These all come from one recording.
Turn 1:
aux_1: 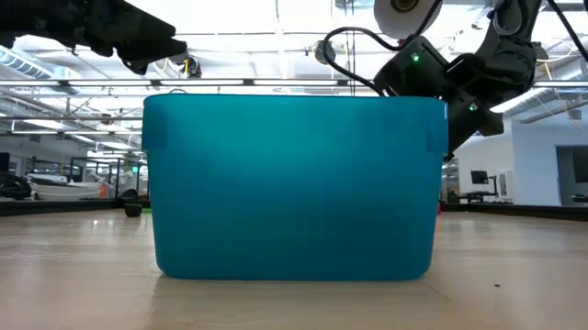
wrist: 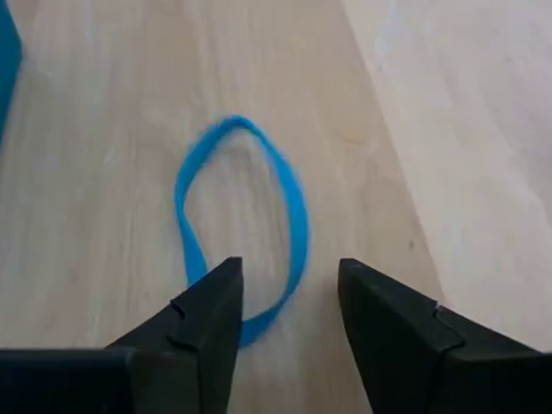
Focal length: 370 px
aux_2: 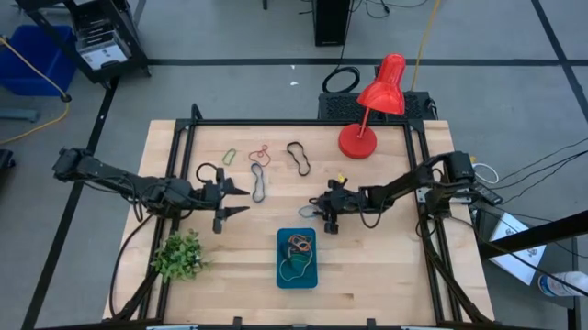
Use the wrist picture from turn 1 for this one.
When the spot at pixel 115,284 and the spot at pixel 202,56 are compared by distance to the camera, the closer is the spot at pixel 115,284.
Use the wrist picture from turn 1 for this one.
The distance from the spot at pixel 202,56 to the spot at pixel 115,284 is 3.8 inches.
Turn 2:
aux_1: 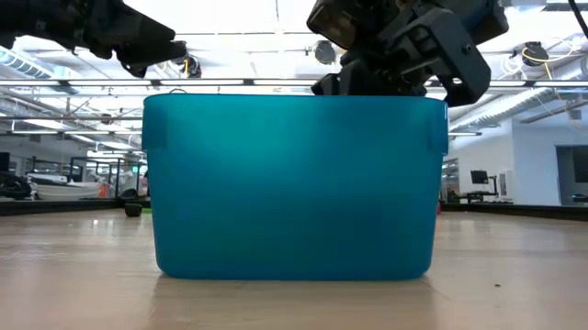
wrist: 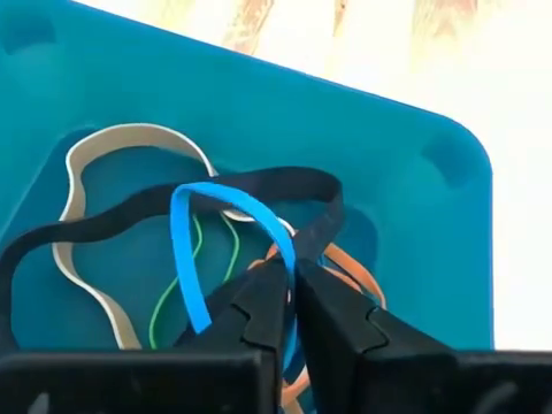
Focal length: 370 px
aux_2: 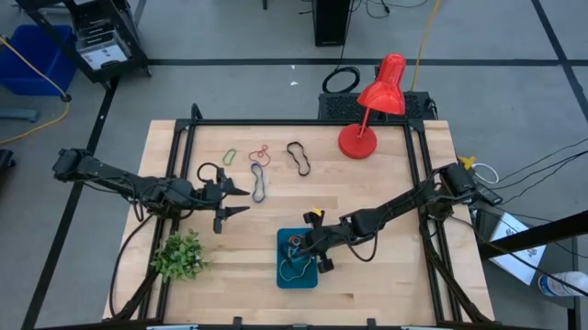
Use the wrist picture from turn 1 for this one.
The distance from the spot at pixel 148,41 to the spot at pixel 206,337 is 5.2 inches.
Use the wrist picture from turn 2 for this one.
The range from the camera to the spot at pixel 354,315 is 2.8 inches.
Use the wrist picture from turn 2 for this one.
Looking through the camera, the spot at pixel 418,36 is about 10.0 inches away.
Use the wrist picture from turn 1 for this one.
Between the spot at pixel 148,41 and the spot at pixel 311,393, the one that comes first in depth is the spot at pixel 311,393.
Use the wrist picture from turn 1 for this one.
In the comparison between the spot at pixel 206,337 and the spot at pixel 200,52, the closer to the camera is the spot at pixel 206,337.
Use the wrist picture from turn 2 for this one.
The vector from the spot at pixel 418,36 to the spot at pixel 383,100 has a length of 6.0 inches.
